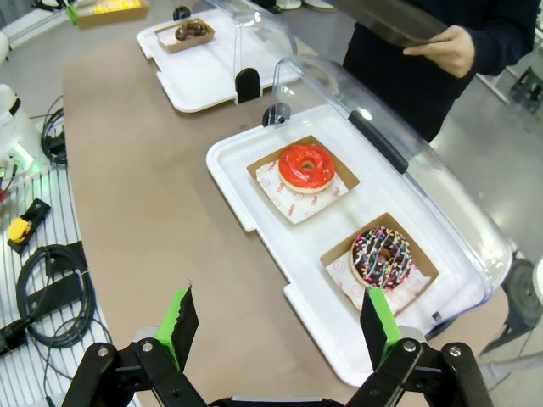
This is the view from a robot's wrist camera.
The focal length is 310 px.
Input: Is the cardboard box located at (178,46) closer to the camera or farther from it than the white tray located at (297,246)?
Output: farther
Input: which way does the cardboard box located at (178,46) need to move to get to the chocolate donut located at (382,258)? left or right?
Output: right
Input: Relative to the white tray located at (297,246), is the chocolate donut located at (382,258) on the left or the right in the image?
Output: right
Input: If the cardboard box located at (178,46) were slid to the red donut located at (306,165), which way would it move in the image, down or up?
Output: down
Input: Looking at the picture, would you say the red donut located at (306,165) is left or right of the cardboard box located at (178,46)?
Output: right
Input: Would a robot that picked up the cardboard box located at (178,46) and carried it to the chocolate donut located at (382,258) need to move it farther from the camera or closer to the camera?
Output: closer
